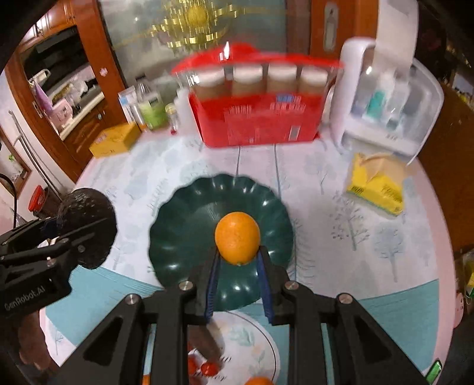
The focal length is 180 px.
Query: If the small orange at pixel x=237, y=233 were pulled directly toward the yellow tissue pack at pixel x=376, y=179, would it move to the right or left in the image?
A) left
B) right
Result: B
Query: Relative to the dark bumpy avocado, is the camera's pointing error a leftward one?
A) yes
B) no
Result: B
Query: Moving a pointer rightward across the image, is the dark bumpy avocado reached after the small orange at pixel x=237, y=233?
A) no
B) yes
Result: A
